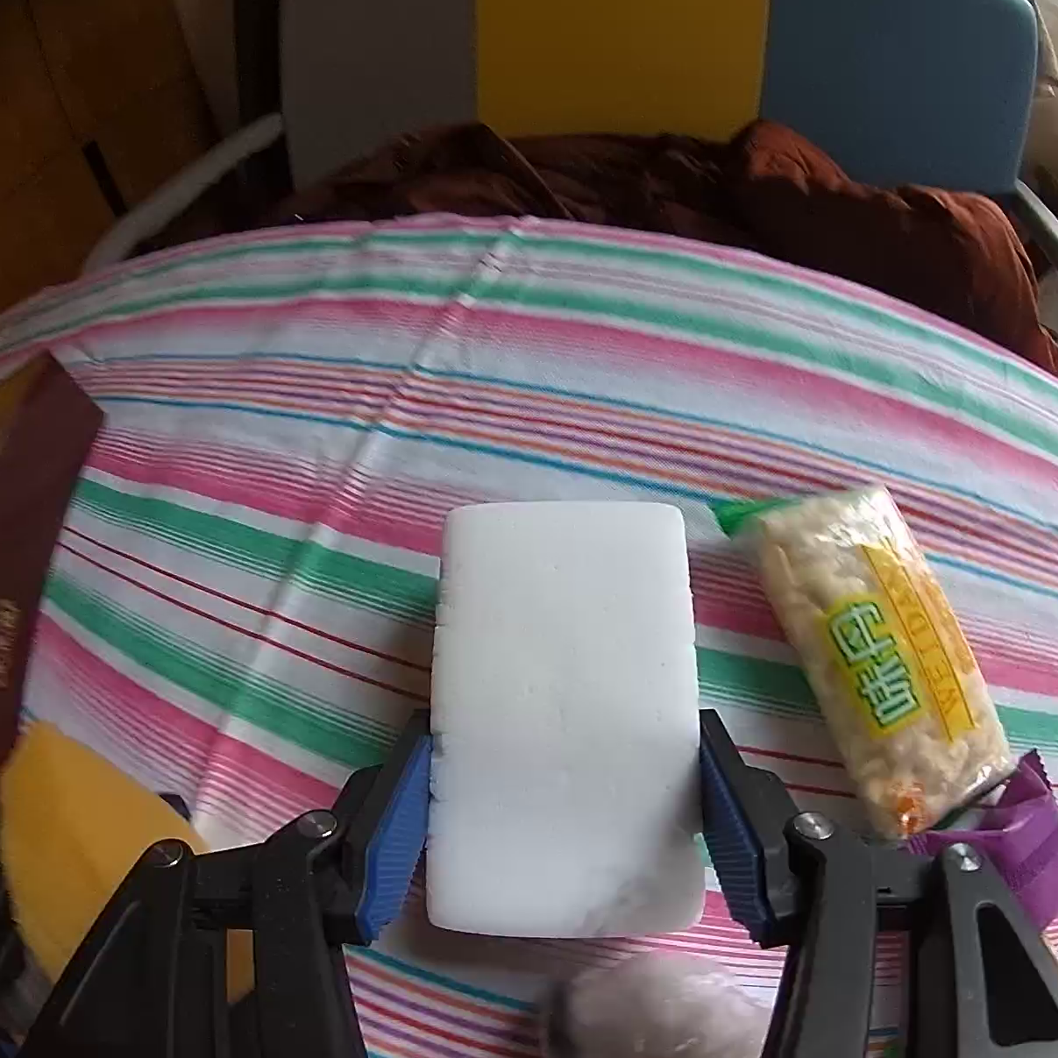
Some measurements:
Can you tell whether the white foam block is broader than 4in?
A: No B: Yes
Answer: A
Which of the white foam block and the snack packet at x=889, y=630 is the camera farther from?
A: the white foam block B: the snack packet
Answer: B
